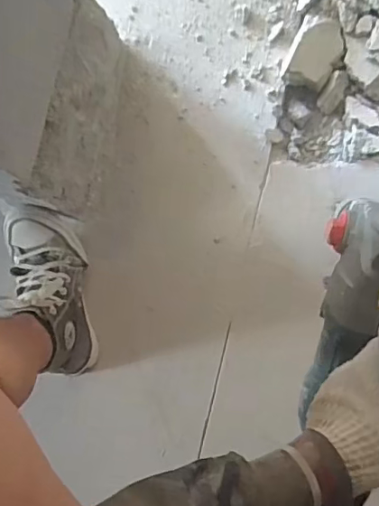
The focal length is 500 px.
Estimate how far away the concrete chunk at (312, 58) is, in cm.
76.8
